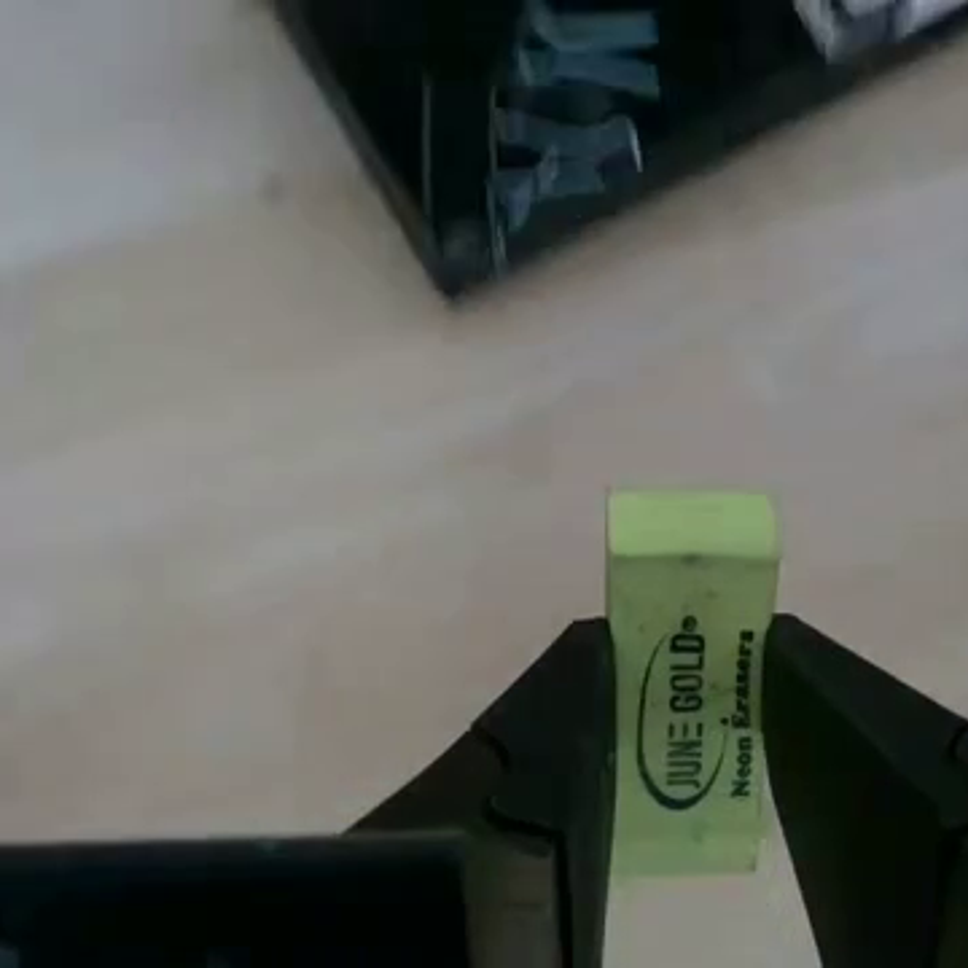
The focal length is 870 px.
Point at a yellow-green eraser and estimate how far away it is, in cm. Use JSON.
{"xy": [692, 539], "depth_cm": 9.2}
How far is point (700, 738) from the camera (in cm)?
9.6
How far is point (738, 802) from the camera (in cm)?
9.8
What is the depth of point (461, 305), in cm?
22.0
